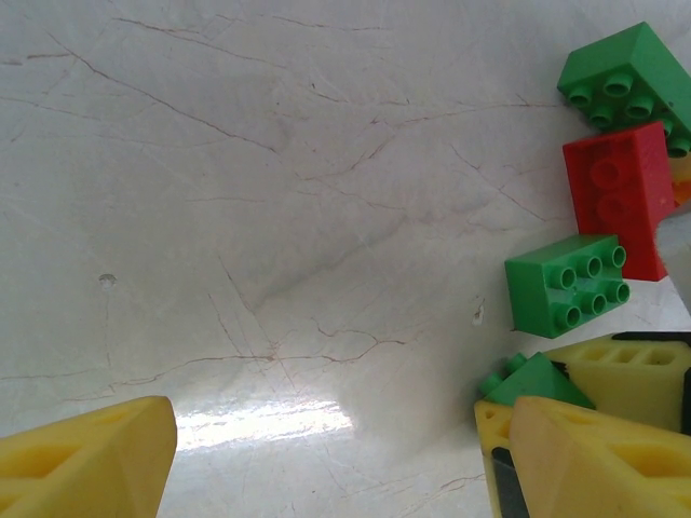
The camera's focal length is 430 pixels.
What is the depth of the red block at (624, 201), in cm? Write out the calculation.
True span ≈ 6.3 cm
Edge pixels: (611, 133), (640, 280)
Span in pixels = √((640 - 611)² + (280 - 133)²) = 150 px
Depth = focal length × true span / span in pixels = 430 × 6.3 / 150 = 18.1 cm
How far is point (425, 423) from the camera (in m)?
0.168
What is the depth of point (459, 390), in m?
0.174
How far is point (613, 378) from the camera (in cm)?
15.1
